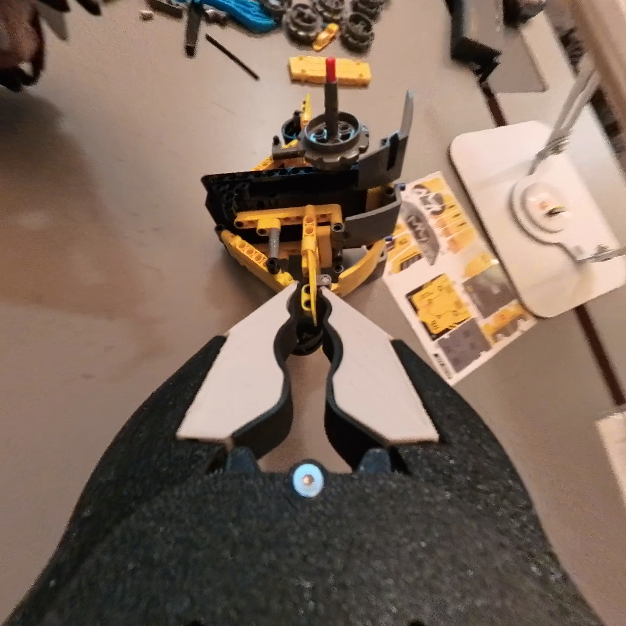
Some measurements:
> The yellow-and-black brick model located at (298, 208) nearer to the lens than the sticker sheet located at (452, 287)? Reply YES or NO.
YES.
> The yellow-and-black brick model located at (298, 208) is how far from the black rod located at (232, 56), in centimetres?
23 centimeters.
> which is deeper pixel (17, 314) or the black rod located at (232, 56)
The black rod located at (232, 56).
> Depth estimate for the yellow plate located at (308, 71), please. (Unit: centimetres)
28 centimeters.
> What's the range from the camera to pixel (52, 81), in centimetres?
23 centimeters.
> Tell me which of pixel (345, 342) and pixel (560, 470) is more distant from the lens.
Pixel (560, 470).
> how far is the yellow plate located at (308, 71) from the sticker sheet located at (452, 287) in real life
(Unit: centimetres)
27 centimeters.
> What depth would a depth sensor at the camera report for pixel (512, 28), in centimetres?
38 centimeters.
